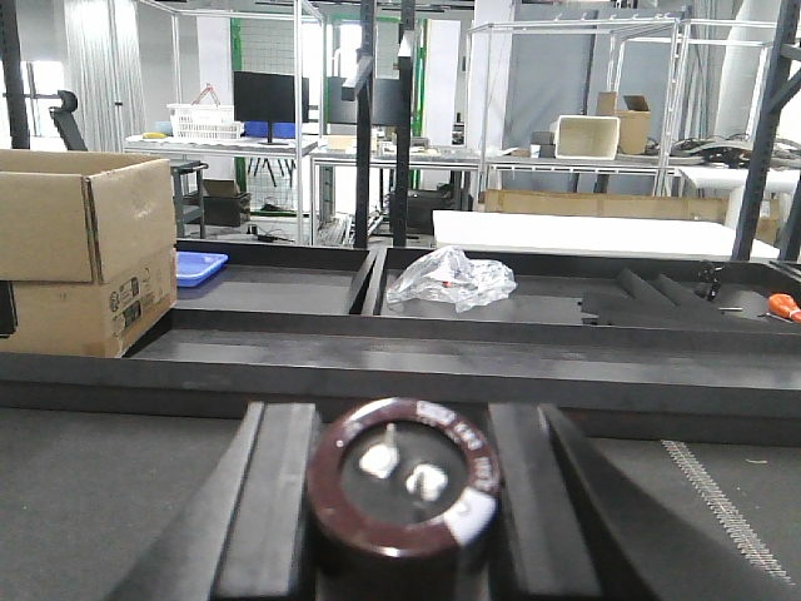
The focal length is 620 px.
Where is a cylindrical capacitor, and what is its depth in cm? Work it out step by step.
Pixel: (404, 475)
Endpoints: (309, 499), (496, 499)
Size in the image = 496 - 309 = 187 px
Actual size ≈ 2.5 cm
Depth = focal length * actual size / size in the image = 620 * 2.5 / 187 = 8.3 cm
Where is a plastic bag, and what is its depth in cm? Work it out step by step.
Pixel: (443, 276)
Endpoints: (404, 272), (516, 287)
Size in the image = sqrt((516 - 404)^2 + (287 - 272)^2) = 113 px
Actual size ≈ 29.6 cm
Depth = focal length * actual size / size in the image = 620 * 29.6 / 113 = 162.4 cm
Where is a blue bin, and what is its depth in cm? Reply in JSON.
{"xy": [195, 266], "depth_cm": 167.3}
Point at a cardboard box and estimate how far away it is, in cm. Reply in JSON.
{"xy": [88, 218], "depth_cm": 75.0}
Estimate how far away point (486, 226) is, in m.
2.220
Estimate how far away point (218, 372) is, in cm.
75.8
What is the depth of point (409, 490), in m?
0.086
